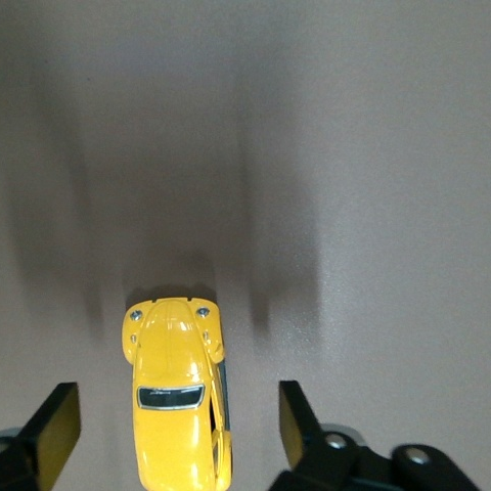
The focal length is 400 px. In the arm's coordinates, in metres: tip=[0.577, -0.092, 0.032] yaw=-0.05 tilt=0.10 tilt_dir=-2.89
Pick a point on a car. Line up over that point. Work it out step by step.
Car: at (176, 397)
Spot straight below the gripper: (179, 391)
Error right in the image ~ -0.001 m
Error up in the image ~ -0.001 m
Image right, in the arm's axes = (cos(yaw), sin(yaw)) = (cos(-0.05), sin(-0.05)) = (0.999, -0.050)
Image up, in the arm's axes = (-sin(yaw), cos(yaw)) = (0.050, 0.999)
Move = error right * image right + error up * image up = -0.001 * (0.999, -0.050) + (-0.001) * (0.050, 0.999) = (-0.001, -0.001) m
Goal = tip + move = (0.577, -0.092) + (-0.001, -0.001) = (0.576, -0.093) m
Length of the move = sqrt((-0.001)**2 + (-0.001)**2) = 0.001 m
Lined up to begin with (within 0.02 m)? 0.001 < 0.02, so yes
